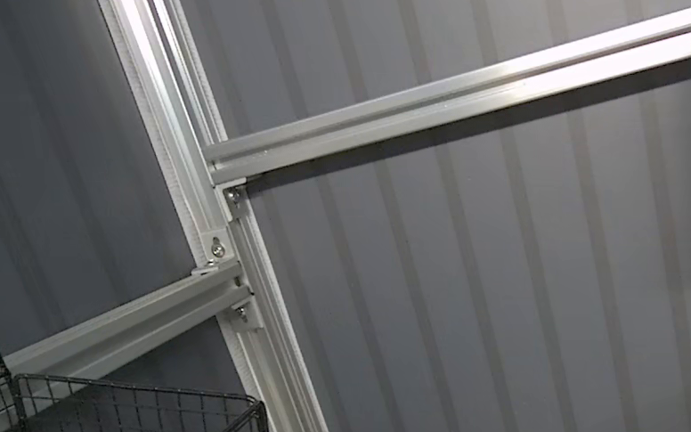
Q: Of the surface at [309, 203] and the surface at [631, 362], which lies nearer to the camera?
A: the surface at [631, 362]
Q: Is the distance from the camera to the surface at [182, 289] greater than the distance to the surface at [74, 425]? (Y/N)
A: Y
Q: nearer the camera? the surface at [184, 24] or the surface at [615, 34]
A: the surface at [615, 34]
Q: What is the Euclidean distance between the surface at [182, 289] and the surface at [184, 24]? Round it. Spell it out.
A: twenty-one centimetres
